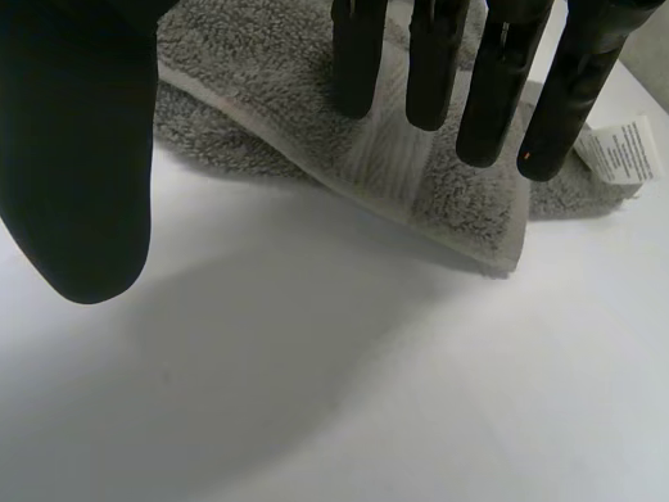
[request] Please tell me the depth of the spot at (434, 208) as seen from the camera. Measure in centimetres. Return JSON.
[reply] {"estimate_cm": 35.6}
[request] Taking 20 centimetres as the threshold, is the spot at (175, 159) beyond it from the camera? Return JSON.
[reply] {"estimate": true}
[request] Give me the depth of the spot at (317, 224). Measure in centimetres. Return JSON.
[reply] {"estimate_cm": 33.7}
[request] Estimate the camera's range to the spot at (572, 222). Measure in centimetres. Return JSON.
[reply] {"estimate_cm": 41.3}
